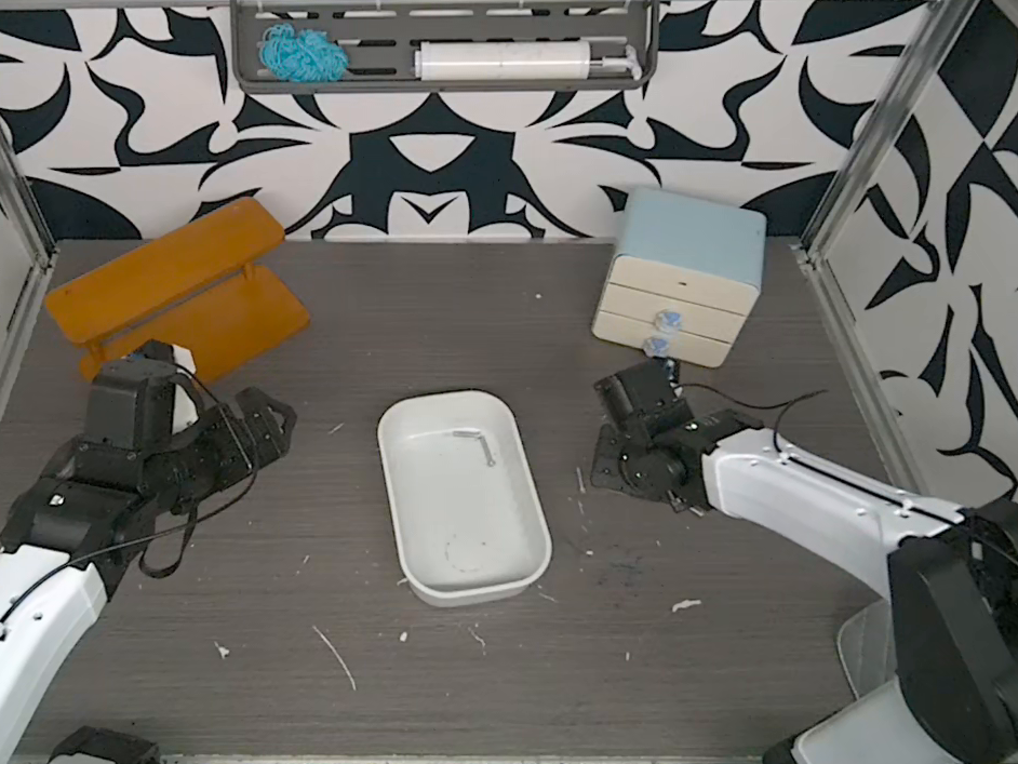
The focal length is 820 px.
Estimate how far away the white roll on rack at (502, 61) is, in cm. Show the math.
Edge pixels: (415, 61), (590, 61)
Actual size: about 19.5 cm
Size in the image = 590 - 415 = 175 px
Distance from the camera = focal length * actual size / size in the image = 820 * 19.5 / 175 = 91.4 cm
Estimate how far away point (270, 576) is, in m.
0.91
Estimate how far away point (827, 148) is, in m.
1.14
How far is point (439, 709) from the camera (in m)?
0.82
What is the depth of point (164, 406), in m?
0.61
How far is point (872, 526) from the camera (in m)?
0.51
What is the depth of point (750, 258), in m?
0.99
